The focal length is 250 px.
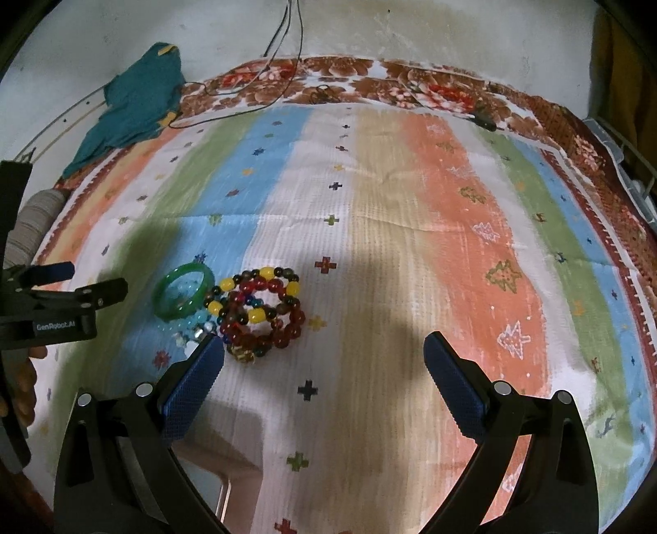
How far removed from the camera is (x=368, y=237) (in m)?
0.256

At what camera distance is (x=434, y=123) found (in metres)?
0.449

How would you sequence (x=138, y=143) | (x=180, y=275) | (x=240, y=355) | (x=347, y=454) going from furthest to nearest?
(x=138, y=143)
(x=180, y=275)
(x=240, y=355)
(x=347, y=454)

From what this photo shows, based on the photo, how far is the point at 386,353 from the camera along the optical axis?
18.9 cm

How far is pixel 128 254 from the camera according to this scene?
26.2 cm

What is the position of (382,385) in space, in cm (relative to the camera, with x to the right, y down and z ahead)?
(4.1, 8.9, 17.4)

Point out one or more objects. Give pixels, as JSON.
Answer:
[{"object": "beaded bracelets", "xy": [258, 312]}]

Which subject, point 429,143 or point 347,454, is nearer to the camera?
point 347,454

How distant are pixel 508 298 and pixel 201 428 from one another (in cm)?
30.7

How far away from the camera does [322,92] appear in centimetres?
56.2

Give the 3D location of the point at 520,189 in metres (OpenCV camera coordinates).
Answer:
(0.330, -0.134, 0.324)

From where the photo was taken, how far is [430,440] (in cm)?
14.5

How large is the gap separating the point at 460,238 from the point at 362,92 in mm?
525

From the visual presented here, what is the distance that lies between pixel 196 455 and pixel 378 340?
17.9cm

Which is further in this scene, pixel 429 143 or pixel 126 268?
pixel 429 143

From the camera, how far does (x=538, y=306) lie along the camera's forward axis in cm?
20.0

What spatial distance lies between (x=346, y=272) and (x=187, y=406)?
0.600 ft

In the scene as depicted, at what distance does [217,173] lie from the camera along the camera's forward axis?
355 mm
